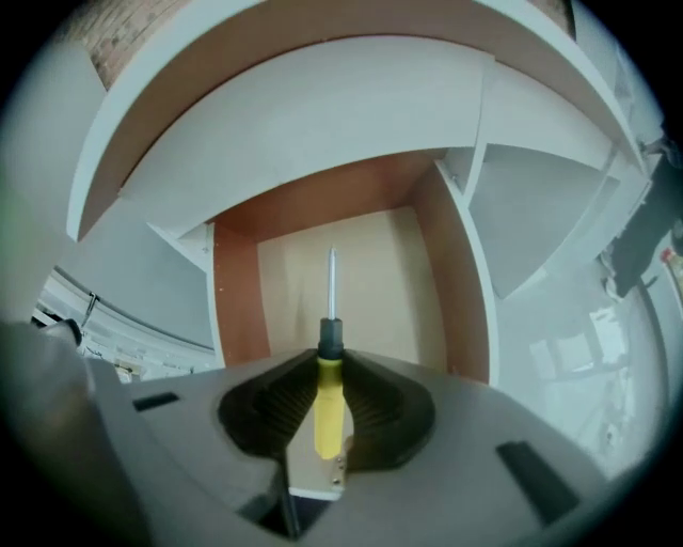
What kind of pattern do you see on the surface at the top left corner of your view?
A brown, wood-like plank pattern
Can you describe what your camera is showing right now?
A gripper is holding a screwdriver with a yellow and black handle over an open, empty drawer with brown inner sides in a white piece of furniture.
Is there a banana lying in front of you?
No, there isn't.
Is it point (299, 244) or the screwdriver seen at (331, 374) that's closer to the camera? Reply in plain English.
Comparing point (299, 244) with the screwdriver seen at (331, 374), the nearer to the camera is the screwdriver seen at (331, 374).
distance from camera to the open drawer seen at (237, 311) (mm)? Reply in plain English.
From the viewpoint of this photo, the open drawer seen at (237, 311) is 194 millimetres away.
